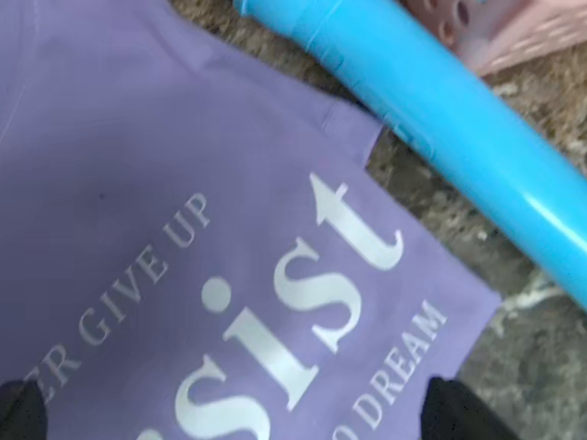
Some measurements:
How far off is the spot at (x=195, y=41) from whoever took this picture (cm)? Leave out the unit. 20.0
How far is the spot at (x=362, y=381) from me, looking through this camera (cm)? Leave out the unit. 19.3
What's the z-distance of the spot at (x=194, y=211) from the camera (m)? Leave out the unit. 0.194
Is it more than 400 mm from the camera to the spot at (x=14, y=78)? no
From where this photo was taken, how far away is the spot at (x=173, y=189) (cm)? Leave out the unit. 19.4
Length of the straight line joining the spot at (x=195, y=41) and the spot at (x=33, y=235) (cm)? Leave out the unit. 9.5
